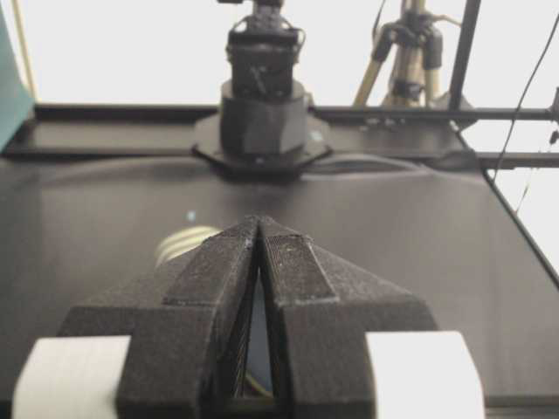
Work out how far pixel [127, 227] is from the camera's viewpoint. Measure in inches. Number only.
27.1
Work out how far pixel [504, 374] is from the camera's viewpoint. Measure in inches. Number only.
19.0
Work out how far pixel [287, 168] is from the camera's viewpoint. Measure in inches. Number only.
31.7
Work out how far pixel [155, 233] is from the camera's viewpoint. Measure in inches. Number only.
26.7
Work out how far pixel [468, 289] is from the camera's viewpoint. Measure in inches. Number only.
22.8
